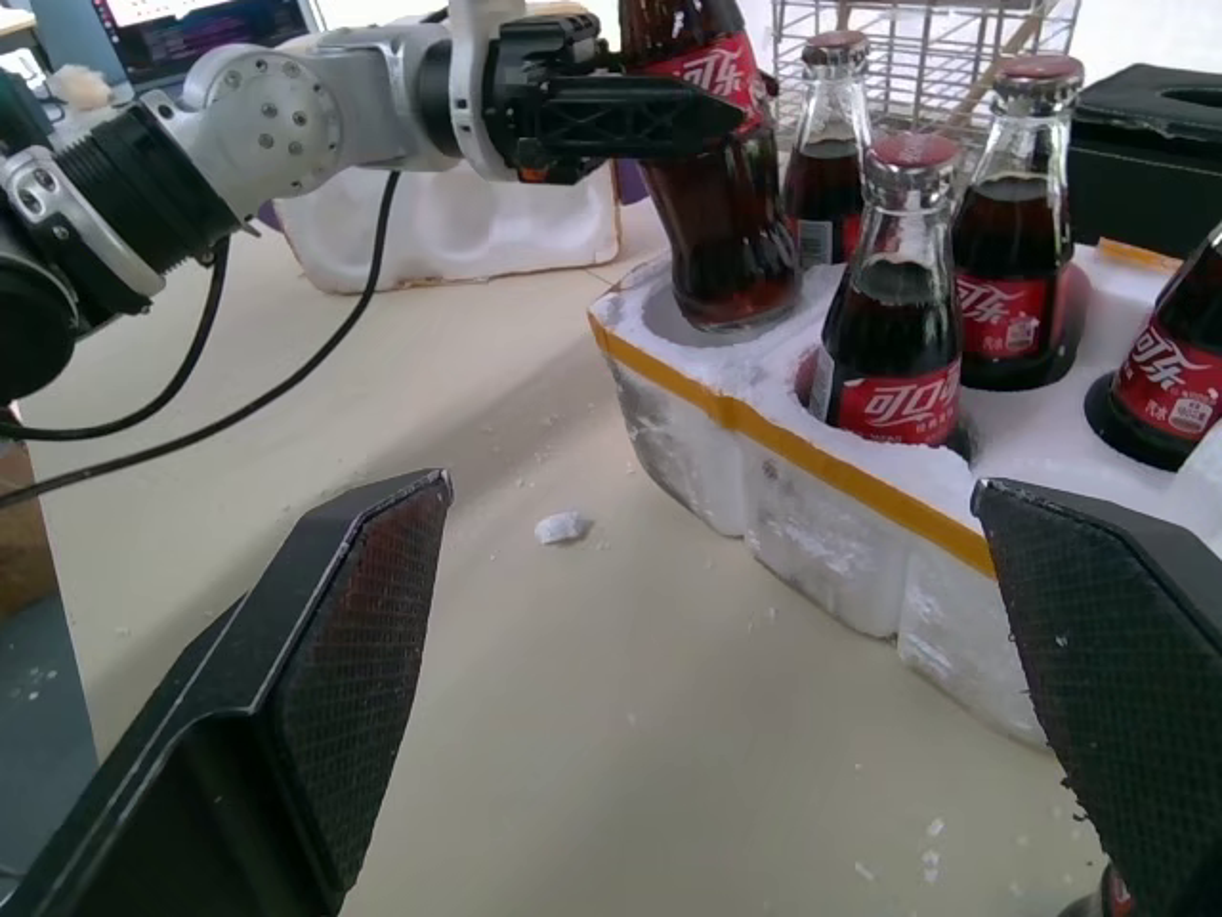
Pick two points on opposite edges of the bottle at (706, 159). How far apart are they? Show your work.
Physical size ≈ 5.3 cm
Edge pixels: (644, 170), (776, 148)
Apparent size = √((776 - 644)² + (170 - 148)²) = 134 px
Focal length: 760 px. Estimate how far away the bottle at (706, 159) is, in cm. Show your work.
Distance = focal length · physical size / apparent size = 760 · 5.3 / 134 = 30.1 cm
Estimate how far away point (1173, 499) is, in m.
0.226
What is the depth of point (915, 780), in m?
0.267
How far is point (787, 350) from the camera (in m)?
0.301
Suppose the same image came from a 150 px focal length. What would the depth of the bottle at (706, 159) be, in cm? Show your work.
Distance = focal length · physical size / apparent size = 150 · 5.3 / 134 = 5.9 cm
